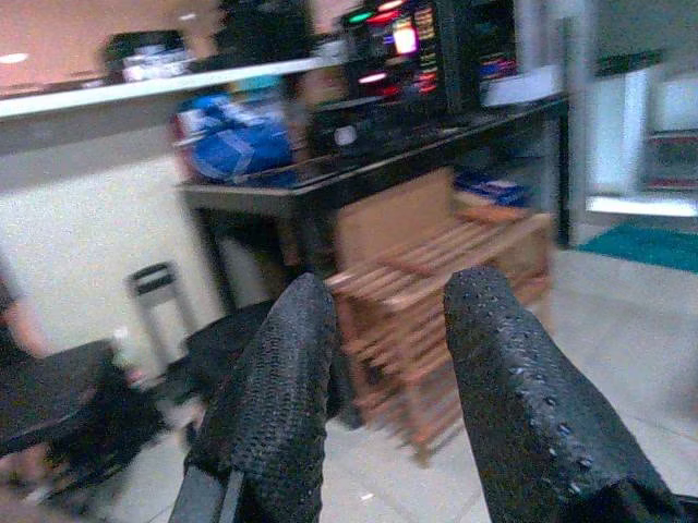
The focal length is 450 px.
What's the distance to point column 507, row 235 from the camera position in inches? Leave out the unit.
43.6
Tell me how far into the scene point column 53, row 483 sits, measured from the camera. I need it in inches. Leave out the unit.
41.7
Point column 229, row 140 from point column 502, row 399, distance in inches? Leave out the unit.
51.4
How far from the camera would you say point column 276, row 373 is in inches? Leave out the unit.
2.6
